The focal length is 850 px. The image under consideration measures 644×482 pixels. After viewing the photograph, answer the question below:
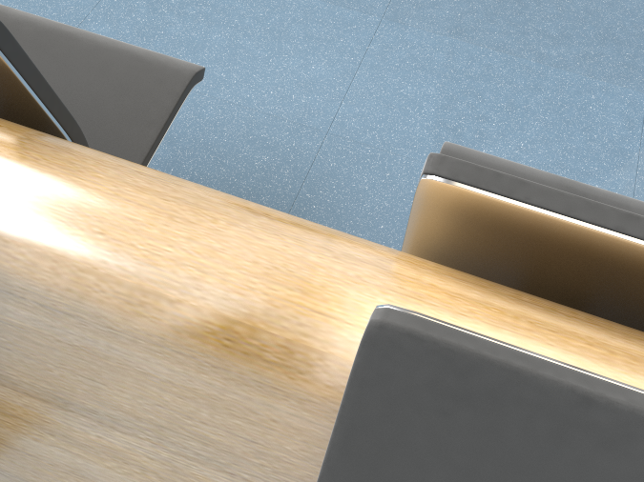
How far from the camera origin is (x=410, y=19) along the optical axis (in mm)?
2365

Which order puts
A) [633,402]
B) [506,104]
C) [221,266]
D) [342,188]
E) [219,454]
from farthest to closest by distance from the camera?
[506,104] > [342,188] > [219,454] > [221,266] > [633,402]

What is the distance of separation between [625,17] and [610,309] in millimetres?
1726

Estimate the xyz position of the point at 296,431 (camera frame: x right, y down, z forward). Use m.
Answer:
(-0.03, 0.19, 0.87)

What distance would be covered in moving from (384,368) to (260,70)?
5.18 feet

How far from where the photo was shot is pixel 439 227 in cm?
94

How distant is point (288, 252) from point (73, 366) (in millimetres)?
268

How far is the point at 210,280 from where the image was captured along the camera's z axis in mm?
840

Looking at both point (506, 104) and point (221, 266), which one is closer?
point (221, 266)

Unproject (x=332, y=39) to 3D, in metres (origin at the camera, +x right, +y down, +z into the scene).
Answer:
(0.03, -0.55, 2.28)

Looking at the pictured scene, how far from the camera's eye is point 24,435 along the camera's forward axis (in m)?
0.99

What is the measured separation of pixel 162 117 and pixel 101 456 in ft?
2.30

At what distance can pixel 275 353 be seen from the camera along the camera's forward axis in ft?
2.72

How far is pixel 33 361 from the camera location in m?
0.92

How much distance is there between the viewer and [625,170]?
82.3 inches

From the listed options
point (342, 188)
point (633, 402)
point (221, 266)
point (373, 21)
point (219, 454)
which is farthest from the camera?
point (373, 21)

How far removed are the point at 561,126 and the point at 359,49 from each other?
56 centimetres

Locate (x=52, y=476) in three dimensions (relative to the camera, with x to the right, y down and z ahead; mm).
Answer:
(-322, 282, 1012)

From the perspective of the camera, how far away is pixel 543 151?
2.10 m

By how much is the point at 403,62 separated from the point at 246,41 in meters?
0.42

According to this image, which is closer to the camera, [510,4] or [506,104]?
[506,104]

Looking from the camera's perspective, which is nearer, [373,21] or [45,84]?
[45,84]

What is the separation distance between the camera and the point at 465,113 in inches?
84.9
